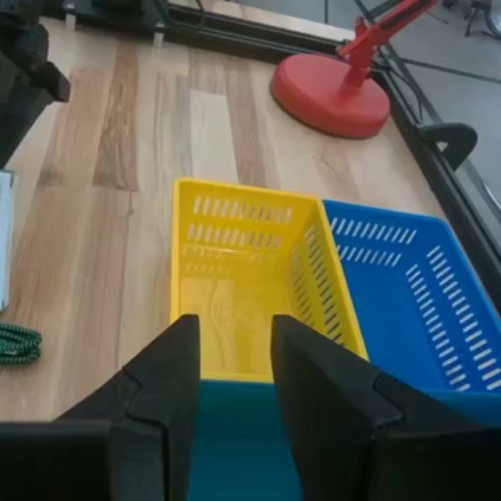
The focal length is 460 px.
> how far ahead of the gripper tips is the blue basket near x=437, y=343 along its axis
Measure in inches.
7.9 in.
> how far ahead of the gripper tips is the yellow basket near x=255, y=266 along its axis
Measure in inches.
9.4 in.
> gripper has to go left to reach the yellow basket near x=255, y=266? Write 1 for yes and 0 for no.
0
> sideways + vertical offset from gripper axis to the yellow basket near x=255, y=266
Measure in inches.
Right 1.5 in / down 3.2 in.
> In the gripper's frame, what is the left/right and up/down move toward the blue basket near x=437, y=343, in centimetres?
Right 17.4 cm / down 12.8 cm.
